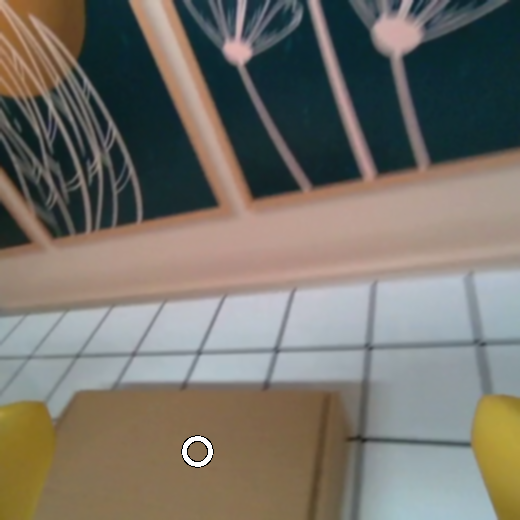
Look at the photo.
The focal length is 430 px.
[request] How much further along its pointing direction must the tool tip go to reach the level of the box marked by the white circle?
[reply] Roughly 17.3 centimeters
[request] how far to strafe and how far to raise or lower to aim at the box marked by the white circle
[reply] Left: 4.6 centimeters and down: 21.6 centimeters
